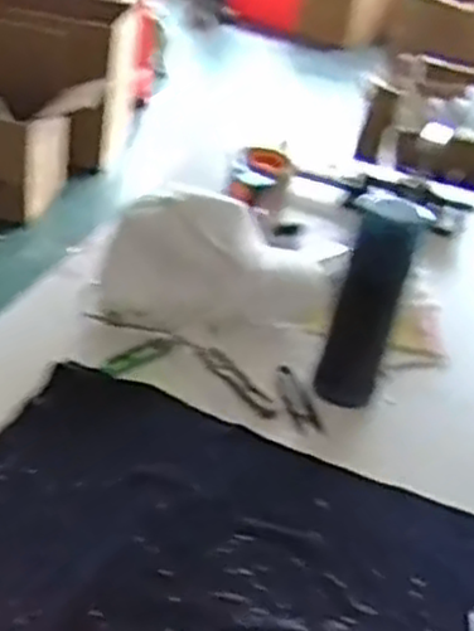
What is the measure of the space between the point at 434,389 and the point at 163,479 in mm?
350

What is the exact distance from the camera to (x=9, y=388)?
0.84 m

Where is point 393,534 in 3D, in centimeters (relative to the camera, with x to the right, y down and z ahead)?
(13.1, 18.4, 77.0)

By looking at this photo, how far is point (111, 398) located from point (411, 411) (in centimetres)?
31.5

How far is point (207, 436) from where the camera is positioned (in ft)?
2.70

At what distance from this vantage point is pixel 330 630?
66.6 centimetres

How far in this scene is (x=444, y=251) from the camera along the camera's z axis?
4.471ft

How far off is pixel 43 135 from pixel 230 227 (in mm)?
1749

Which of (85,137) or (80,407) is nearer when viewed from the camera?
(80,407)

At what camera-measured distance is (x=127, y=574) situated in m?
0.66

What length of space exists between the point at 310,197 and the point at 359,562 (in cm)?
68.1

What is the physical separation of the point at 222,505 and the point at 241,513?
0.02 meters

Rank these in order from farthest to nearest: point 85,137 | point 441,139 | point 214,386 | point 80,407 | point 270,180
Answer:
1. point 85,137
2. point 441,139
3. point 270,180
4. point 214,386
5. point 80,407

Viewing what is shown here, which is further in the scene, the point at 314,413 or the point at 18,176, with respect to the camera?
the point at 18,176

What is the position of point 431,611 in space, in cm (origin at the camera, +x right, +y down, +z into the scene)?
(14.8, 22.6, 70.0)

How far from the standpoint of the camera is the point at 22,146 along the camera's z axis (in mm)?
2546

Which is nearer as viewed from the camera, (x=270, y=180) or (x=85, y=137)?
(x=270, y=180)

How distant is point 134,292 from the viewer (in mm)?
946

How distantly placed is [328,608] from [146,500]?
16.1 cm

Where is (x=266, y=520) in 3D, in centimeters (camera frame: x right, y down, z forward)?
(2.4, 16.8, 74.6)

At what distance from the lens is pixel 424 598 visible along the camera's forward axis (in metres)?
0.71

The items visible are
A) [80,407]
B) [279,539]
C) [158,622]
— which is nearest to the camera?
[158,622]

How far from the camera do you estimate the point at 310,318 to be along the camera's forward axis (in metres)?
0.97
